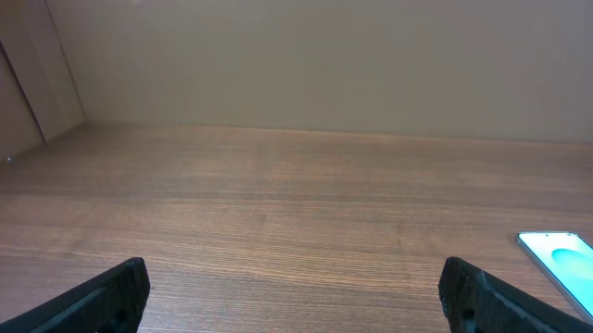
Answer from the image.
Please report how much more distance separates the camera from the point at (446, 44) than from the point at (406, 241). Approximately 18.0 cm.
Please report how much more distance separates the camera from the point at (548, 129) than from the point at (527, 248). Approximately 25.5 cm.
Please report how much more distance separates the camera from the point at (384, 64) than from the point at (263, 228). Approximately 19.0 cm.
